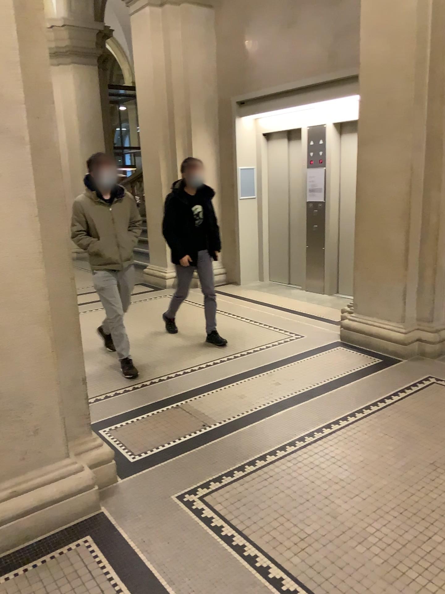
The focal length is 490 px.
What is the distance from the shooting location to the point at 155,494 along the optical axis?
2.56 metres

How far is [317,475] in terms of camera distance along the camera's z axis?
2.66 m

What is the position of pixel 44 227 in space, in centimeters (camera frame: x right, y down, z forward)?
(-81, -29, 225)

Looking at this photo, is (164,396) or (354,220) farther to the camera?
(354,220)

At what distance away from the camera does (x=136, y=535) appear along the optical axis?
225cm

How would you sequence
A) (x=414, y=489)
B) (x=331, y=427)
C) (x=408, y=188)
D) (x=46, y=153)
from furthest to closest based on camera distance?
(x=408, y=188), (x=331, y=427), (x=414, y=489), (x=46, y=153)

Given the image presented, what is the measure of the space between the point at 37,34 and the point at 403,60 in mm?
3037

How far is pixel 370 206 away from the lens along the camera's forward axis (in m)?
4.41

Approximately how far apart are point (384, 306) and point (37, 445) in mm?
3265

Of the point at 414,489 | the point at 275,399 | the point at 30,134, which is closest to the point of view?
the point at 30,134

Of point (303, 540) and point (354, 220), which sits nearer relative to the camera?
point (303, 540)

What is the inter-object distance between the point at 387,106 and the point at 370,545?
11.1ft

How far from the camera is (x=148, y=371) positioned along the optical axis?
4238 mm

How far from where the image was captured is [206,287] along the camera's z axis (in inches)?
190

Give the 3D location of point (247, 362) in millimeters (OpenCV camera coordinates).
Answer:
(234, 631, 4344)

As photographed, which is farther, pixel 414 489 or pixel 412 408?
pixel 412 408

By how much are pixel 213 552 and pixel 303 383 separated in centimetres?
189

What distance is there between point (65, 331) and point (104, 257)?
1.75 metres

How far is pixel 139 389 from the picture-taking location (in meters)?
3.85

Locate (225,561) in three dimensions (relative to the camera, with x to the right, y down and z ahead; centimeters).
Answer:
(1, 115, 209)

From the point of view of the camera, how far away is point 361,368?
4059 mm

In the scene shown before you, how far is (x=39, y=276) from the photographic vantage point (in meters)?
2.23

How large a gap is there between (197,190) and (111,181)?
93cm
